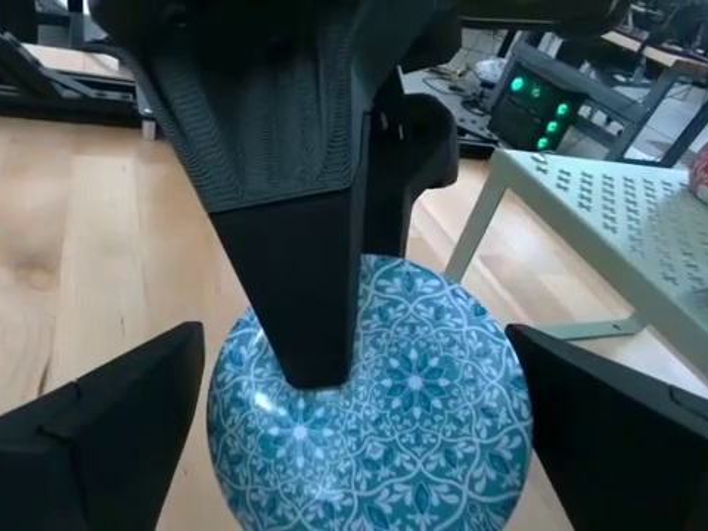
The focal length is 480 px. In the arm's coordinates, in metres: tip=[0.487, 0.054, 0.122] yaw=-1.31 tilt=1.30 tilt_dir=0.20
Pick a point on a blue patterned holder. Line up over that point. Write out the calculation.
Blue patterned holder: at (393, 452)
Where the gripper would land: (359, 344)
Gap right in the image ~ 0.002 m
Gap up in the image ~ -0.031 m
Image right, in the arm's axes = (cos(yaw), sin(yaw)) = (cos(-1.31), sin(-1.31)) = (0.258, -0.966)
Image up, in the arm's axes = (-sin(yaw), cos(yaw)) = (0.966, 0.258)
Move = gap right * image right + gap up * image up = 0.002 * (0.258, -0.966) + (-0.031) * (0.966, 0.258) = (-0.029, -0.010) m
Target = tip + move = (0.487, 0.054) + (-0.029, -0.010) = (0.458, 0.044) m
Length of the move = sqrt((-0.029)**2 + (-0.010)**2) = 0.031 m
Lined up before moving (within 0.02 m)? 0.031 >= 0.02, so no
